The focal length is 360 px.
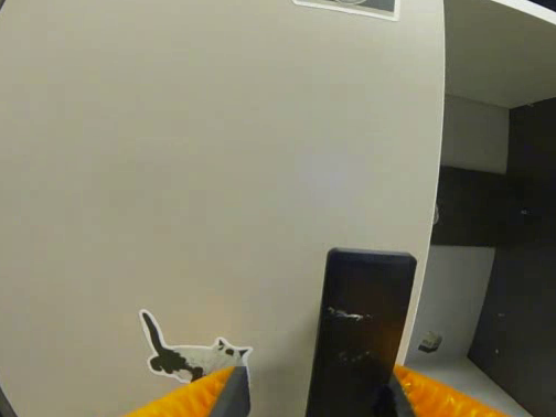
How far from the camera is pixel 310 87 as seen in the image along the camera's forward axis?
0.137m

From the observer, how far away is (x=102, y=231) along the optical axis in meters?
0.142

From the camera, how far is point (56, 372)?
15.2 cm

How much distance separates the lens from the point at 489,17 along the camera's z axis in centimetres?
18.5

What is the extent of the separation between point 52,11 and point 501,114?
52.8 cm

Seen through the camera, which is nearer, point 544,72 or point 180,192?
point 180,192

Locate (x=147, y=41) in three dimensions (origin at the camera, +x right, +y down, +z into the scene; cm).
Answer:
(-6.0, -8.4, 13.5)

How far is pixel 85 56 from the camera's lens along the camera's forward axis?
5.30 inches

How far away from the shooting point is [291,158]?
14.0cm

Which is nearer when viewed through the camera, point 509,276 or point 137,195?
point 137,195

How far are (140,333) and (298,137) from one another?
4.85 inches

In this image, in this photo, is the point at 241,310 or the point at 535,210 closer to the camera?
the point at 241,310

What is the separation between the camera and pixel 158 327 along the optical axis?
14.7 cm

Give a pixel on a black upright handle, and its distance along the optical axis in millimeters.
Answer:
[356,364], 110 millimeters

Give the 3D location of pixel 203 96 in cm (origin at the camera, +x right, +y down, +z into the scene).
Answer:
(-3.2, -5.2, 13.7)

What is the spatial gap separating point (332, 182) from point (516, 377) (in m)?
0.428

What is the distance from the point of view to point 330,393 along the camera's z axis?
113 millimetres

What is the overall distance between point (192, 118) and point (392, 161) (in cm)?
8.5
